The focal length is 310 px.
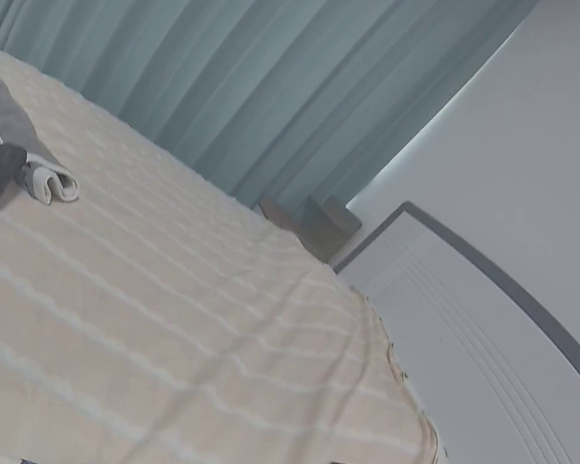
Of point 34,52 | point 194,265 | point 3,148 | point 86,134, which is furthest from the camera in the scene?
point 34,52

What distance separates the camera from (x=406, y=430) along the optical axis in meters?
0.421

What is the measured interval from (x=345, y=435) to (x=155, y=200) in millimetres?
577

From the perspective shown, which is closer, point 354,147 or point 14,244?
point 14,244

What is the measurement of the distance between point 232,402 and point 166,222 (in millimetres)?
391

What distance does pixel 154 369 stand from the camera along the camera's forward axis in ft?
0.890

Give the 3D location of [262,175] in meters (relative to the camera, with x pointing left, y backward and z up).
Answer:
(0.127, -1.547, 0.275)

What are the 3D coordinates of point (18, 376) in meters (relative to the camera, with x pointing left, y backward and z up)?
(0.203, -0.156, -0.101)

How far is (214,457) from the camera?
0.235 m

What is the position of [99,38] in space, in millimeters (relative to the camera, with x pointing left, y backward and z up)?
(675, -1031, 824)

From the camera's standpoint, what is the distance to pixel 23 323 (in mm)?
194

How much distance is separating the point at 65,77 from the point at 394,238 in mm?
1461

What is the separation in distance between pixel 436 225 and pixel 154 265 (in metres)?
1.006

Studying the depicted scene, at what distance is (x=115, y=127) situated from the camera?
878 millimetres

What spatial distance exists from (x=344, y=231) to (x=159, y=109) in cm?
94.3

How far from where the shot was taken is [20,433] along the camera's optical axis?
0.409 feet

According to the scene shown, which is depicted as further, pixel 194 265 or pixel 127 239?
pixel 194 265

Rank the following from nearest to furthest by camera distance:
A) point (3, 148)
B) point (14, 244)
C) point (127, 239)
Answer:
point (14, 244)
point (3, 148)
point (127, 239)

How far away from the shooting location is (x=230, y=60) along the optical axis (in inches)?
49.18

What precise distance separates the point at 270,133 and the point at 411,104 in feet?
2.349

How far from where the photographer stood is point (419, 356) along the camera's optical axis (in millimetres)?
812

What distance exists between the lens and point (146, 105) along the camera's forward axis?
3.953 feet
